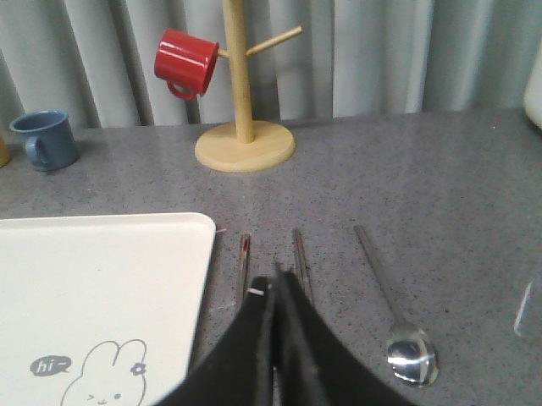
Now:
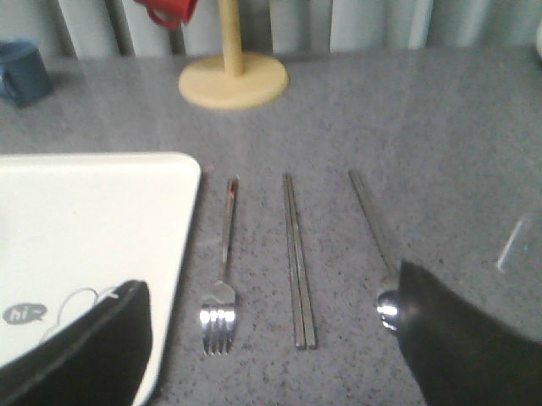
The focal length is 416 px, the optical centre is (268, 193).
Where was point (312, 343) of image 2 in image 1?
hidden
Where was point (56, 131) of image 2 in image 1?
[81, 194]
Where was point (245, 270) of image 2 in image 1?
hidden
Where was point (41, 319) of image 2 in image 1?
[66, 370]
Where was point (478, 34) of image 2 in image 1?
[470, 99]
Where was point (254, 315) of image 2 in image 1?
hidden
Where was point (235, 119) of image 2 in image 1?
[246, 180]
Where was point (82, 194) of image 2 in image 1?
[105, 252]
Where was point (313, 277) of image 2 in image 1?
hidden
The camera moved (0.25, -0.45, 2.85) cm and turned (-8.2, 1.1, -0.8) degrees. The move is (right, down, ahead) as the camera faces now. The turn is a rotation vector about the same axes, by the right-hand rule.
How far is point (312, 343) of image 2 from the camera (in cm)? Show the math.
In image 1: hidden, so can't triangulate
Depth ≈ 28.6 cm
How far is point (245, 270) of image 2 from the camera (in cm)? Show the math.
In image 1: hidden, so can't triangulate
Depth ≈ 33.9 cm
